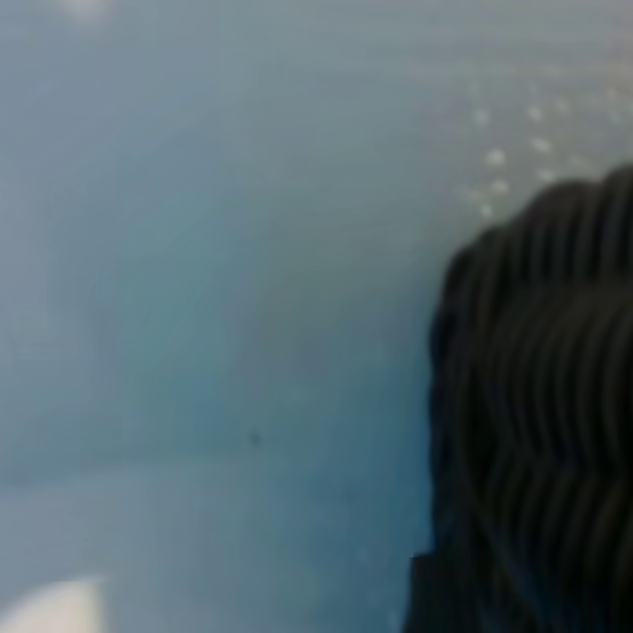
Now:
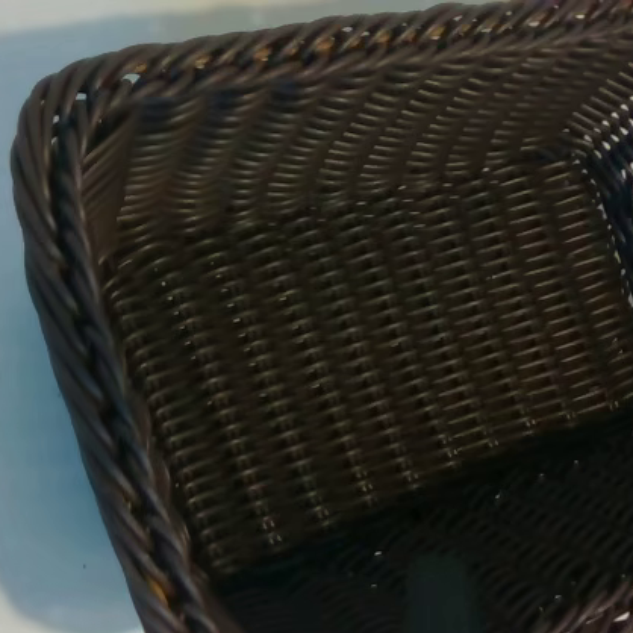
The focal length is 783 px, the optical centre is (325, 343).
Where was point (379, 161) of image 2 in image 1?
out of view
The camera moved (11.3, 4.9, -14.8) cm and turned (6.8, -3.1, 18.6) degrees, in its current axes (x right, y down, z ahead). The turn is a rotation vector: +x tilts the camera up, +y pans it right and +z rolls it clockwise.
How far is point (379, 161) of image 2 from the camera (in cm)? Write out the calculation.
Same point in image 1: out of view, so can't triangulate
Depth ~ 27.0 cm
